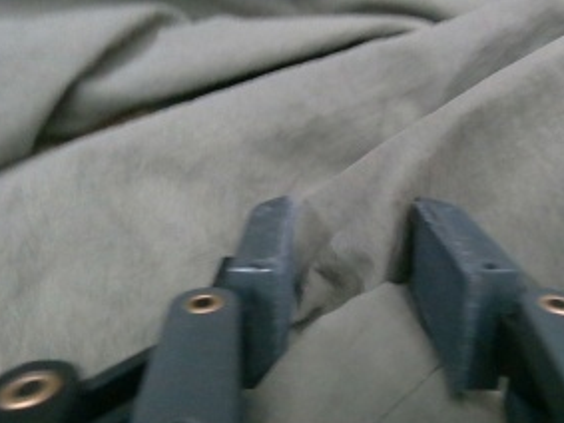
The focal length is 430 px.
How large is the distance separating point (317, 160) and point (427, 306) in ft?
0.164

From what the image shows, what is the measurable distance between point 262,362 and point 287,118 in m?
0.066

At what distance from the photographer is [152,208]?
0.106m

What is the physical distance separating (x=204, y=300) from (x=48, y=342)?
46 mm

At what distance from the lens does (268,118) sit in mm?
117

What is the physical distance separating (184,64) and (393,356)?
0.099 meters

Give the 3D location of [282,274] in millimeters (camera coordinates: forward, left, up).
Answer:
(77, 0, -11)

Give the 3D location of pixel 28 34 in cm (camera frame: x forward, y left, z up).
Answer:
(13.2, 7.4, 5.2)

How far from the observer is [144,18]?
13.7cm

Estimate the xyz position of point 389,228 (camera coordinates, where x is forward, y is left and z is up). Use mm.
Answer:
(93, -24, -4)

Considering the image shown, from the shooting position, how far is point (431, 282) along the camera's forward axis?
8.2 centimetres

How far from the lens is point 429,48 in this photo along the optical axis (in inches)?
4.82

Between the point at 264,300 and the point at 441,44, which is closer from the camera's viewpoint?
the point at 264,300

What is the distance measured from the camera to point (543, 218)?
9.5 centimetres

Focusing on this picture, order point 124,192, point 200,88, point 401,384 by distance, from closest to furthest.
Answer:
point 401,384 → point 124,192 → point 200,88

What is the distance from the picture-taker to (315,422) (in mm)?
77

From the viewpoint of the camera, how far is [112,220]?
103mm

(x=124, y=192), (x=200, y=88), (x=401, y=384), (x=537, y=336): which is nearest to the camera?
(x=537, y=336)

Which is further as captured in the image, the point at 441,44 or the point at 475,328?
the point at 441,44

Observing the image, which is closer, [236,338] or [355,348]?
[236,338]

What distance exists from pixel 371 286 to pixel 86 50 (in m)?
0.104

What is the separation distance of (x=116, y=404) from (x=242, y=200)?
5.6cm

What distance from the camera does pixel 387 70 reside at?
0.121 meters
